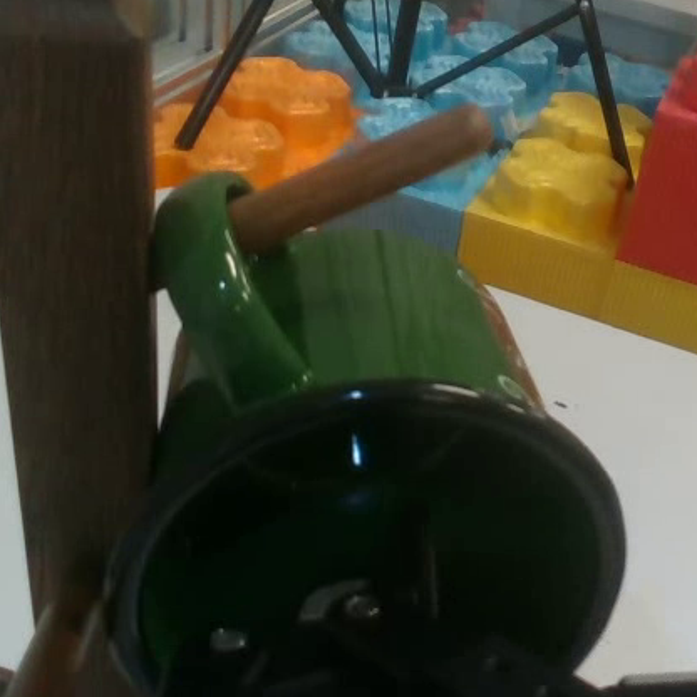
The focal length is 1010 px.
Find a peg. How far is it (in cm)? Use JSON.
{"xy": [362, 178], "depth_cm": 17.2}
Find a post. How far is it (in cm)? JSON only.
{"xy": [64, 270], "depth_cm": 16.5}
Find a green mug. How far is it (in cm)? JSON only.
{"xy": [381, 345], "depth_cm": 18.3}
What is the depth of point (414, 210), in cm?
97.7
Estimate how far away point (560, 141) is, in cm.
108.4
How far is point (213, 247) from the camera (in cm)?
17.2
